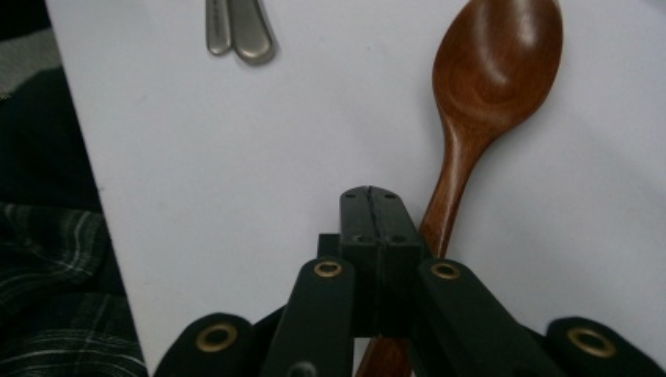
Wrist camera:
1. is the camera less than 10 cm away from pixel (x=248, y=87)
No.
2. Pixel (x=539, y=134) is how far from the camera, in cm?
12.1
3. If you measured from the camera, would pixel (x=184, y=186) or pixel (x=525, y=62) be closer?
pixel (x=525, y=62)
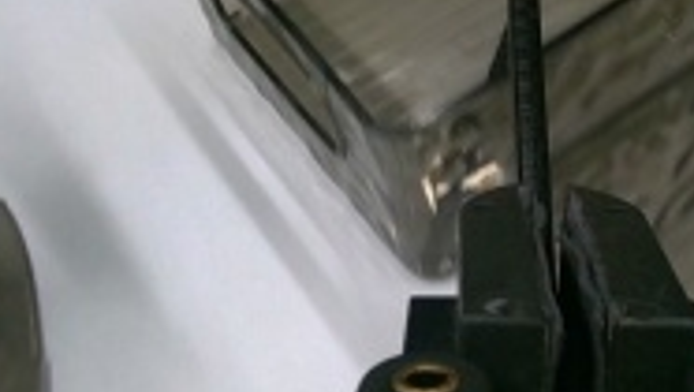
4. is the camera less than 50 cm away from pixel (x=166, y=16)
Yes.
5. Pixel (x=389, y=237) is how far from the camera, in cm?
25.0
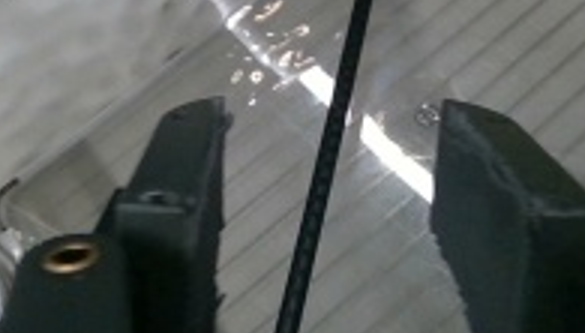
6. is the camera less than 40 cm away from pixel (x=52, y=130)
Yes.
7. Pixel (x=553, y=13) is how far from the camera, in cm?
21.6
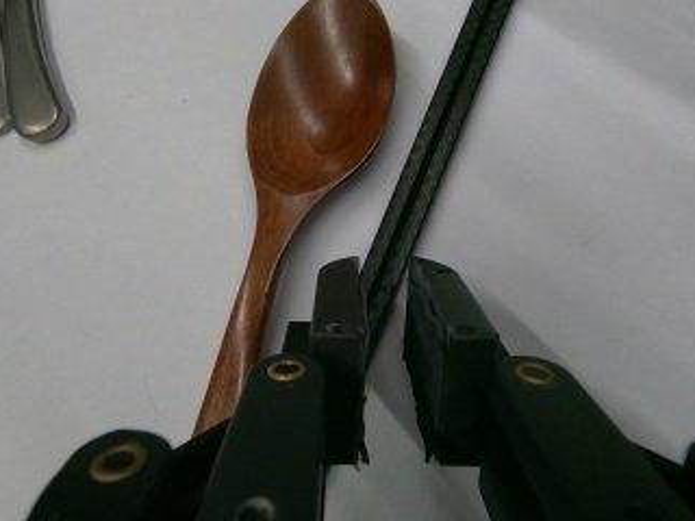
8. is the camera less than 5 cm away from pixel (x=98, y=415)
No.
9. Pixel (x=509, y=87) is how far from the camera, in cm?
13.8
